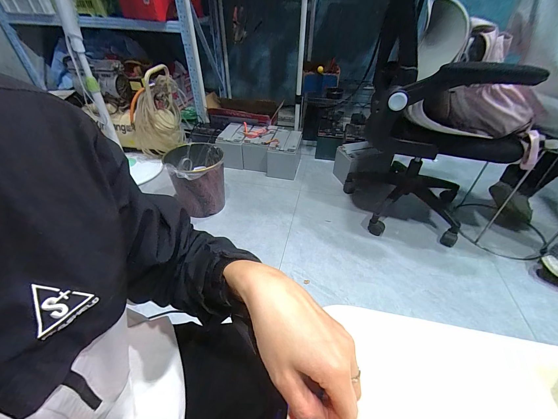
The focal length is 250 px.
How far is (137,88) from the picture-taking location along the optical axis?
132.4cm

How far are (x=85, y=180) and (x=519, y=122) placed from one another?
1047 millimetres

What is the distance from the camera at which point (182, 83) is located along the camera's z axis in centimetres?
166.1

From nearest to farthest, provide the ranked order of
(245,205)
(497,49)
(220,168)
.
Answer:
(497,49) < (220,168) < (245,205)

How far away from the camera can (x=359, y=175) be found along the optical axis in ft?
4.209

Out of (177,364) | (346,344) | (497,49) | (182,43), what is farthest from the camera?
(182,43)

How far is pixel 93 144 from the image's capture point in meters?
0.206

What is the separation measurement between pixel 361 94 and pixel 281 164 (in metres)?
0.686

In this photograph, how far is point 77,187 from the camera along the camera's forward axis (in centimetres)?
19.3

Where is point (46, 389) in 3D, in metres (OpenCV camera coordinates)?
(-0.170, 0.132, 0.185)

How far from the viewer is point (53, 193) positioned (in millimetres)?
179

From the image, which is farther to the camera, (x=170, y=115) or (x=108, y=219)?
(x=170, y=115)

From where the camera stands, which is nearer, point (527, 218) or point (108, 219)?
point (108, 219)

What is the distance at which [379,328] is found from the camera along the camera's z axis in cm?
27.0

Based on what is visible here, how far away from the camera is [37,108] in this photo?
184 millimetres

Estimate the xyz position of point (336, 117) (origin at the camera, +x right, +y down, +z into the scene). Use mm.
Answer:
(382, -618, 1698)

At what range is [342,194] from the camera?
129.7 cm

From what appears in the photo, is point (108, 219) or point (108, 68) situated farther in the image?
point (108, 68)

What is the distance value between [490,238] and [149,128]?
66.58 inches

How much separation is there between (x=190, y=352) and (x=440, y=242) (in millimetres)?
1027

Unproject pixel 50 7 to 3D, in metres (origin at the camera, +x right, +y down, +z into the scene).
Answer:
(-1.197, -1.057, 1.326)

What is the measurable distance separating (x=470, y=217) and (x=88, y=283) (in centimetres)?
136.1

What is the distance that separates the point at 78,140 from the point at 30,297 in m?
0.117
